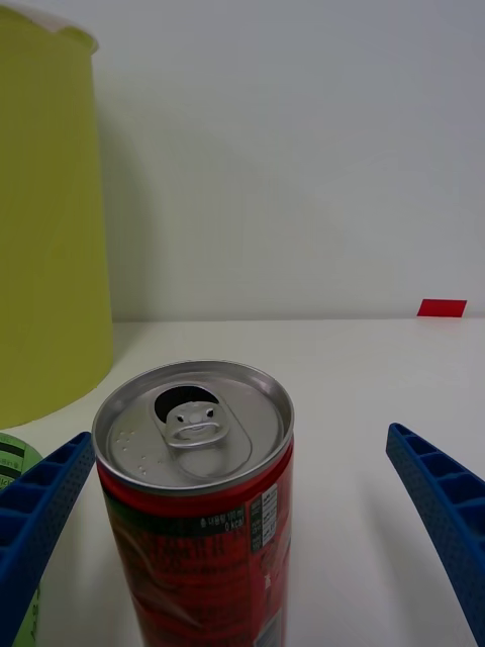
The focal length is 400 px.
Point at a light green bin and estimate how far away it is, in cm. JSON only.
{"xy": [45, 223], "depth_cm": 23.0}
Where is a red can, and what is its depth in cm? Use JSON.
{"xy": [202, 505], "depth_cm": 8.5}
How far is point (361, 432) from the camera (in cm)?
25.0
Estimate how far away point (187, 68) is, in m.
0.309
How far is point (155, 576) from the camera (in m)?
0.097
